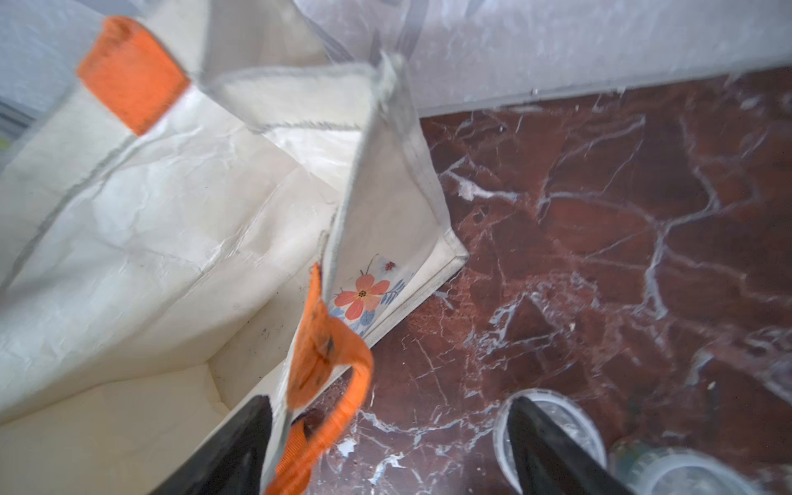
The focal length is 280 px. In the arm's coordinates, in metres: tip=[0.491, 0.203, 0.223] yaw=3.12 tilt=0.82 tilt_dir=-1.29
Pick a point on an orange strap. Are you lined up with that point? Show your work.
Orange strap: at (128, 71)
Going straight down, the gripper lands at: (449, 367)
Gap right in the picture ≈ -0.105 m
Gap up in the picture ≈ 0.123 m
Picture right, in the arm's axes = (cos(yaw), sin(yaw)) = (cos(3.12), sin(3.12)) = (-1.000, 0.022)
Picture up, in the arm's axes = (-sin(yaw), cos(yaw)) = (-0.022, -1.000)
Move = gap right × picture right + gap up × picture up = -0.105 × (-1.000, 0.022) + 0.123 × (-0.022, -1.000) = (0.102, -0.125) m
New position = tip + move = (0.491, 0.203) + (0.102, -0.125) = (0.593, 0.078) m
Length of the move = √(0.102² + (-0.125)²) = 0.161 m
Lined up (within 0.02 m)? 0.161 ≥ 0.02, so no
